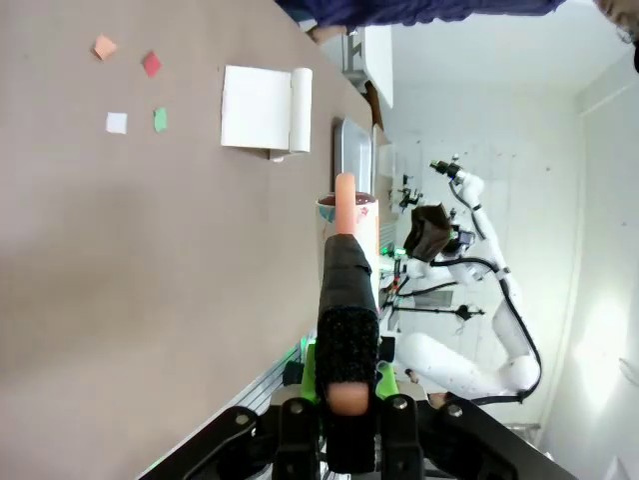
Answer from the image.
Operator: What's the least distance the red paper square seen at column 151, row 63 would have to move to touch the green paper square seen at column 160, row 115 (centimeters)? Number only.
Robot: 3
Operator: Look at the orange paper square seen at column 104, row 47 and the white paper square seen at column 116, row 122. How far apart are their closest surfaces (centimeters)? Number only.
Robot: 5
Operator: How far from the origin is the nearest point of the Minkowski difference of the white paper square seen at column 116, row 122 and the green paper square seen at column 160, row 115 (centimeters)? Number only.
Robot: 4
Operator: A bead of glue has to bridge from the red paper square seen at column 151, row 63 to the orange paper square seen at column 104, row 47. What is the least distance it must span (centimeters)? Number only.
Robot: 4
